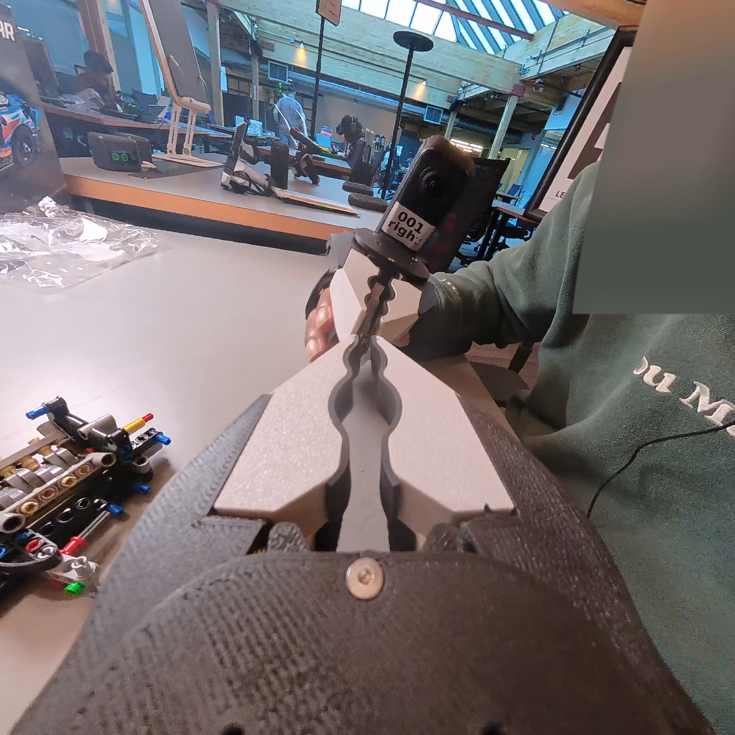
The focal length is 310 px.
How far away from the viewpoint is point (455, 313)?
0.386 meters

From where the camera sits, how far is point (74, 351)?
0.925 ft

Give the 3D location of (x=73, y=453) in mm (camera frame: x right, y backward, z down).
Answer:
(-169, -177, 50)

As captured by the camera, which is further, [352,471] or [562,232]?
[562,232]

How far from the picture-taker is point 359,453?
0.250 metres

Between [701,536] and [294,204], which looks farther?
[294,204]

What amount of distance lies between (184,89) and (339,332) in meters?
1.181

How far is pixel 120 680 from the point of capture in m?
0.040

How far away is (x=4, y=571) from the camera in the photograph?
133 mm

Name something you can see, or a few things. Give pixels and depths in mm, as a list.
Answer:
- part-built Lego Technic assembly [59, 477]: 157 mm
- crumpled plastic bag [59, 246]: 411 mm

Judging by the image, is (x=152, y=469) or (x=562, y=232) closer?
(x=152, y=469)

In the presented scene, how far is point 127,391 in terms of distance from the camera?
25.5 cm

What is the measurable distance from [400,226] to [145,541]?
0.887 feet

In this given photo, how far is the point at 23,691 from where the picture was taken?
12.1 cm

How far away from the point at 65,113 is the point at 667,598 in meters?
3.527

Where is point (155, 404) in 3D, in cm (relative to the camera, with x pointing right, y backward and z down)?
(-17.2, -25.1, 3.0)

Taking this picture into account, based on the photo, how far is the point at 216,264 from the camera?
0.511 metres

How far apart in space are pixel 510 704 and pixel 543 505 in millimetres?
36
